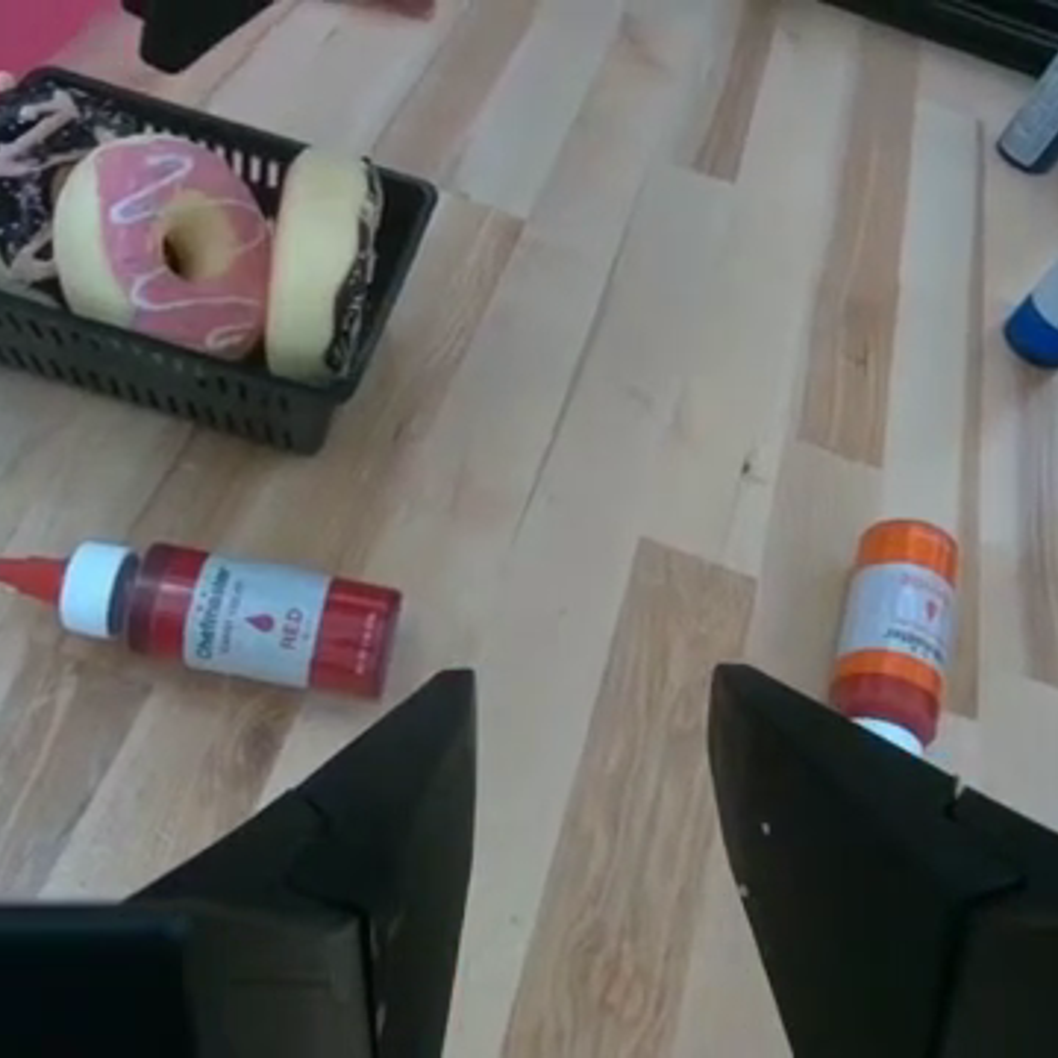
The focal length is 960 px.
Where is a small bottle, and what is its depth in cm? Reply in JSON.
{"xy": [286, 627], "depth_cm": 27.4}
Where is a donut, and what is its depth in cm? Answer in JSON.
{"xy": [163, 230], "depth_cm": 31.4}
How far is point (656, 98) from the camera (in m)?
0.51
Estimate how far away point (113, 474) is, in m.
0.33
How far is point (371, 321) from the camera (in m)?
0.31
